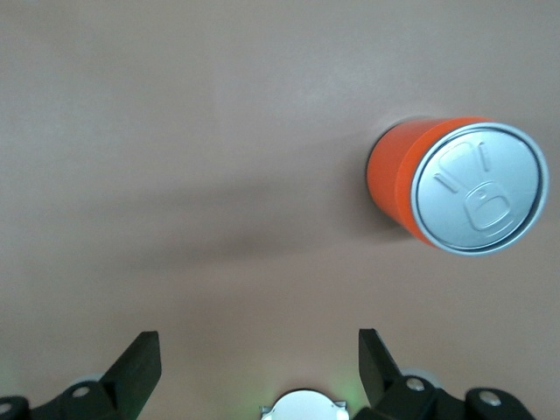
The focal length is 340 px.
<question>Let me know whether the orange can at 458,185 is farther from the camera than 200 mm.</question>
<answer>yes</answer>
<question>Depth order question: does the spot at 293,229 come after the spot at 444,403 going away from the camera?</question>
<answer>yes</answer>
<question>Which one is more distant from the lens: the spot at 302,126 or the spot at 482,187?</question>
<answer>the spot at 302,126</answer>
<question>Need depth of the spot at 473,281 from the camera.</question>
<answer>646 mm</answer>
<question>Along the viewing direction, how far away is the spot at 139,18?</question>
<answer>555 mm</answer>
